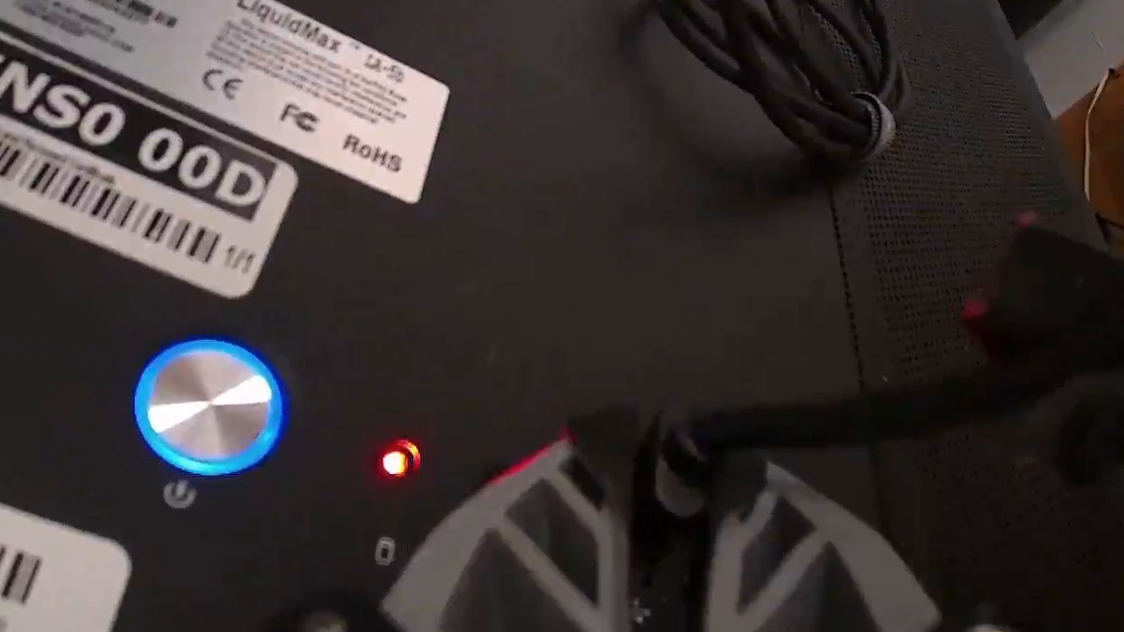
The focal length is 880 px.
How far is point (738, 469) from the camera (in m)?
0.102
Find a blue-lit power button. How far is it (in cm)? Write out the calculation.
Position in the image: (210, 403)
Endpoints: (135, 407), (285, 407)
Apparent size = 285 - 135 = 150 px
Real size ≈ 1.8 cm
Distance = focal length · real size / apparent size = 880 · 1.8 / 150 = 10.6 cm
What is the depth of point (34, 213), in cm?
10.3
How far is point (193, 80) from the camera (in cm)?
12.9
